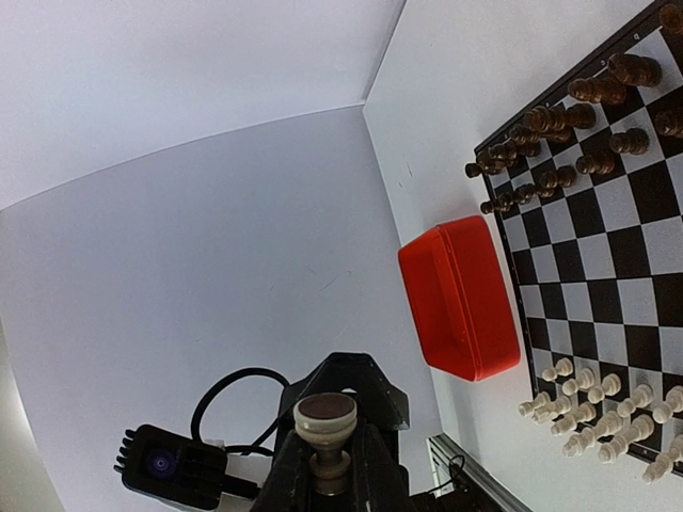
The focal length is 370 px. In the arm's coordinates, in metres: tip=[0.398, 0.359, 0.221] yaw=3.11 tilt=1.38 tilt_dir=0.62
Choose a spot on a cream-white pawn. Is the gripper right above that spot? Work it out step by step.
Cream-white pawn: at (620, 448)
Going straight down, the gripper lands: right of the image
Gap right in the image ≈ 0.077 m (as if seen from straight overhead; perspective puts the point's pixel left of the landing spot)
Gap up in the image ≈ -0.098 m
Image right, in the arm's axes = (cos(yaw), sin(yaw)) = (cos(3.11), sin(3.11)) = (-1.000, 0.032)
Image up, in the arm's axes = (-sin(yaw), cos(yaw)) = (-0.032, -1.000)
Move = gap right × image right + gap up × image up = 0.077 × (-1.000, 0.032) + (-0.098) × (-0.032, -1.000) = (-0.074, 0.100) m
New position = tip + move = (0.398, 0.359) + (-0.074, 0.100) = (0.324, 0.459) m
Length of the move = √((-0.074)² + 0.100²) = 0.124 m
Lined up (within 0.02 m)? 0.124 ≥ 0.02, so no
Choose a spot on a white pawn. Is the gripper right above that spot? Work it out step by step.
White pawn: at (624, 408)
Going straight down, the gripper lands: right of the image
Gap right in the image ≈ 0.052 m (as if seen from straight overhead; perspective puts the point's pixel left of the landing spot)
Gap up in the image ≈ -0.091 m
Image right, in the arm's axes = (cos(yaw), sin(yaw)) = (cos(3.11), sin(3.11)) = (-1.000, 0.032)
Image up, in the arm's axes = (-sin(yaw), cos(yaw)) = (-0.032, -1.000)
Move = gap right × image right + gap up × image up = 0.052 × (-1.000, 0.032) + (-0.091) × (-0.032, -1.000) = (-0.049, 0.093) m
New position = tip + move = (0.398, 0.359) + (-0.049, 0.093) = (0.349, 0.452) m
Length of the move = √((-0.049)² + 0.093²) = 0.105 m
Lined up (within 0.02 m)? 0.105 ≥ 0.02, so no
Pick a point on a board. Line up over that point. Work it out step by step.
Board: at (593, 251)
Going straight down, the gripper lands: right of the image
Gap right in the image ≈ -0.055 m
Gap up in the image ≈ -0.083 m
Image right, in the arm's axes = (cos(yaw), sin(yaw)) = (cos(3.11), sin(3.11)) = (-1.000, 0.032)
Image up, in the arm's axes = (-sin(yaw), cos(yaw)) = (-0.032, -1.000)
Move = gap right × image right + gap up × image up = -0.055 × (-1.000, 0.032) + (-0.083) × (-0.032, -1.000) = (0.058, 0.081) m
New position = tip + move = (0.398, 0.359) + (0.058, 0.081) = (0.456, 0.440) m
Length of the move = √(0.058² + 0.081²) = 0.100 m
Already lined up (within 0.02 m)? 0.100 ≥ 0.02, so no
